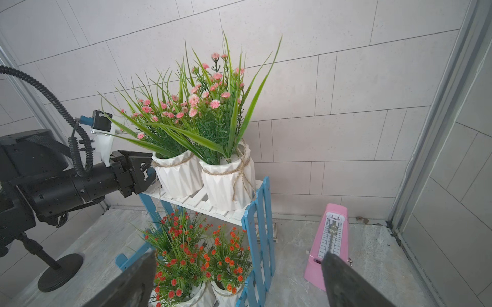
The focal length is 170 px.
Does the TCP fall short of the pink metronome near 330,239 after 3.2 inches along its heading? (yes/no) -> yes
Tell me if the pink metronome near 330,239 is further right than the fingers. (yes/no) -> yes
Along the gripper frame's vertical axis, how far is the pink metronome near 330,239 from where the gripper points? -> 8.7 inches down
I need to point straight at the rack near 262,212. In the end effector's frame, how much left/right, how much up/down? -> 1.6 inches right / 5.4 inches down
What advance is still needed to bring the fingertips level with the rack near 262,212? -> 7.2 inches
